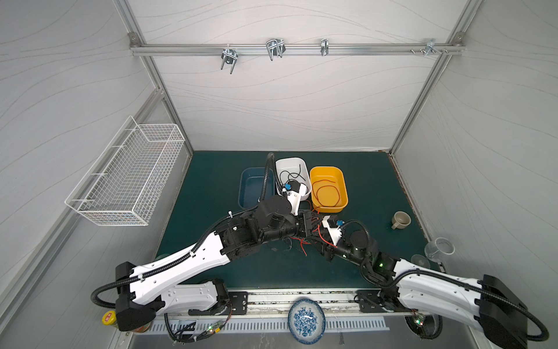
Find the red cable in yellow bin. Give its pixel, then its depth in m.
(316, 193), 1.050 m
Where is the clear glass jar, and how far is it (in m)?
(433, 252), 0.722 m
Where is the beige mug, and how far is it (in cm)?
(400, 220), 95.5 cm
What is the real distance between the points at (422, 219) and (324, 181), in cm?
50.0
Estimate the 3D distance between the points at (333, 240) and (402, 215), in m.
0.445
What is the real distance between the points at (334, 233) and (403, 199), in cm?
56.4
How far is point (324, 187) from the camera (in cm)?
106.9
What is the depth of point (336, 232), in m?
0.678
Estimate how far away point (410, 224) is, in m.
0.896
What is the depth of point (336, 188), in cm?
106.9
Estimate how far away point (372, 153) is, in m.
1.262
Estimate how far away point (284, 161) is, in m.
1.099
